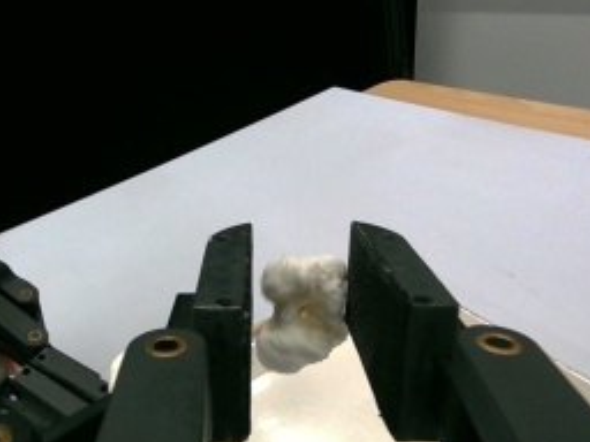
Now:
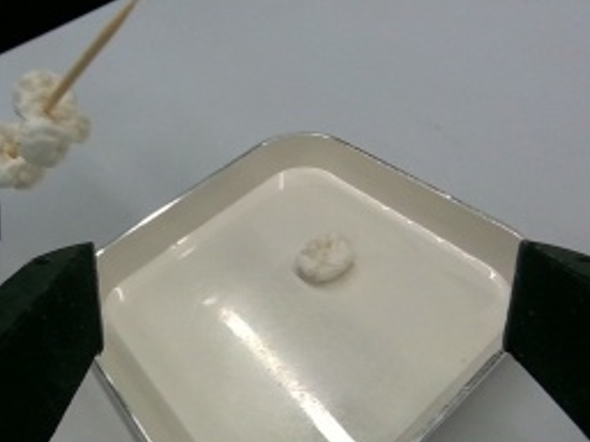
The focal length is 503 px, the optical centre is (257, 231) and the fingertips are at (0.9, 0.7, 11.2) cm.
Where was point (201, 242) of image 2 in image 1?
[276, 381]
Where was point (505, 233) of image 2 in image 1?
out of view
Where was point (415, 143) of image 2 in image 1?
[491, 289]
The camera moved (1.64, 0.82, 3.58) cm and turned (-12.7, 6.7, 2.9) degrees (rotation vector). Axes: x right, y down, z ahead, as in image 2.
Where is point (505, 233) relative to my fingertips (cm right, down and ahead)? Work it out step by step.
In image 1: out of view, so can't triangulate
Depth ≈ 18.9 cm
Right of the camera = (x - centre x) * depth / focal length = (505 - 257) * 18.9 / 503 = 9.3 cm
Down from the camera = (y - centre y) * depth / focal length = (233 - 231) * 18.9 / 503 = 0.1 cm
Offset = (right, down, depth) - fingertips = (9.3, 0.1, 18.9) - (0.9, 0.7, 11.2) = (8.4, -0.6, 7.7) cm
Between the fingers? no
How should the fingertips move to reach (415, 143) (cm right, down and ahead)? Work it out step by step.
In image 1: (491, 289)
Lens distortion: small
Corrected for the turn = (491, 289) rotated by (12.7, -6.7, -2.9) degrees = (423, 167)
Parallax in y = 167 - 143 = 24 px
Pixels from centre = 167 - 231 = -64 px
Depth = (focal length * move down - pixels from centre * move ahead) / parallax = (503 * 0.82 - (-64) * 3.58) / 24 = (412.46 - (-229.12)) / 24 = 641.58 / 24 = 26.7 cm
Right of the camera = (x - centre x) * depth / focal length = (415 - 257) * 26.7 / 503 = 8.4 cm
Down from the camera = (y - centre y) * depth / focal length = (143 - 231) * 26.7 / 503 = -4.7 cm
Offset = (right, down, depth) - fingertips = (8.4, -4.7, 26.7) - (0.9, 0.7, 11.2) = (7.5, -5.4, 15.5) cm
Between the fingers? no
